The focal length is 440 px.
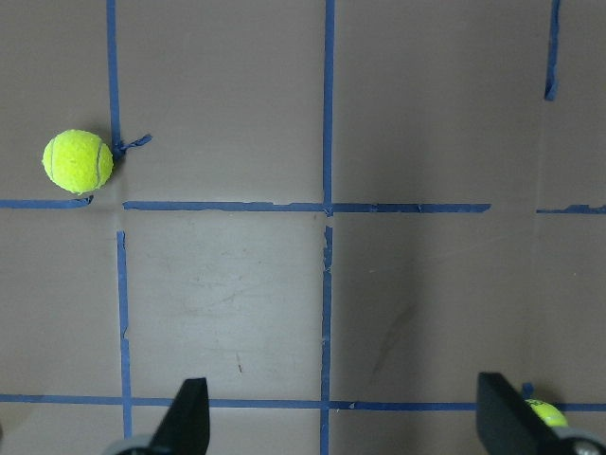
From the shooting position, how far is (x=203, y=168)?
0.50 meters

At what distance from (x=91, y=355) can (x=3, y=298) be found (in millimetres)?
126

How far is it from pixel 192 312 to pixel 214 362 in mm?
67

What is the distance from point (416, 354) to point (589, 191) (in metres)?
0.27

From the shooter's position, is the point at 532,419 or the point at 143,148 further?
the point at 143,148

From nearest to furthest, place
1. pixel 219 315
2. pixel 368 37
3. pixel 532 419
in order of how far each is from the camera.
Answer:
pixel 532 419 → pixel 368 37 → pixel 219 315

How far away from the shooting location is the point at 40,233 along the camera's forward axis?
51.5 cm

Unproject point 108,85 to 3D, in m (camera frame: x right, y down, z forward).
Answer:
(-0.224, -0.159, 0.493)

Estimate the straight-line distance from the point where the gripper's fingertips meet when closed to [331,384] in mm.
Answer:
396

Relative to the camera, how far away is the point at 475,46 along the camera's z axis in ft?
1.58

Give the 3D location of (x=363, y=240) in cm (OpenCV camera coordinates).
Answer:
(6.5, 1.6, 51.0)

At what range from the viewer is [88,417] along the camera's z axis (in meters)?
0.54

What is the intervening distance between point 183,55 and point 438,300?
0.41 m

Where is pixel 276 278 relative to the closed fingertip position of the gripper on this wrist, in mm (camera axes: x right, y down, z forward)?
(-48, 2, 357)

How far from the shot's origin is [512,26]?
1.570ft

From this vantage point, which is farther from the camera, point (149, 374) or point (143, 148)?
point (149, 374)

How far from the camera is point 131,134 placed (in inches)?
19.65

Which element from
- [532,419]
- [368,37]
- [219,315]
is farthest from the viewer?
[219,315]

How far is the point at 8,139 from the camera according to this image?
1.645 feet

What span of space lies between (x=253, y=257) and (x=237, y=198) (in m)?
0.07

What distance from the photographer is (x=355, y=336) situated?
0.53 m

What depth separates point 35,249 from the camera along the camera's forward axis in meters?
0.52

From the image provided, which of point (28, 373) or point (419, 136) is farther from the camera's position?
point (28, 373)

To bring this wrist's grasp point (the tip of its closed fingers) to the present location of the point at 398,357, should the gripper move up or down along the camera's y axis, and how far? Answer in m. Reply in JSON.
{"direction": "down", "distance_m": 0.099}

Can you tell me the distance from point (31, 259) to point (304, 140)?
0.35 metres

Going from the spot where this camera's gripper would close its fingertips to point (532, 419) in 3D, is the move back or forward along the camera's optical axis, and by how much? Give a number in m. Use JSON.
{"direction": "back", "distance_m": 0.046}

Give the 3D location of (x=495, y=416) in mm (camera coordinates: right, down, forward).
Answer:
(57, 57, 131)
